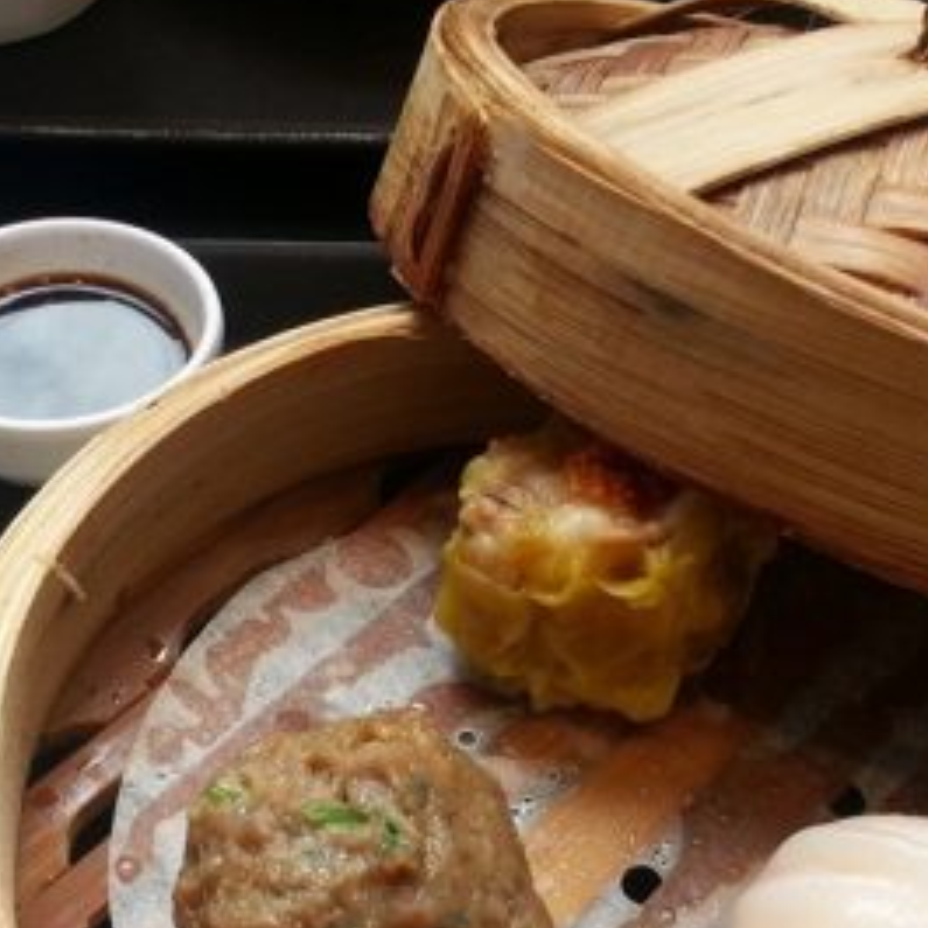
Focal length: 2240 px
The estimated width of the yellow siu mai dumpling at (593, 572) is 4.2 centimeters.
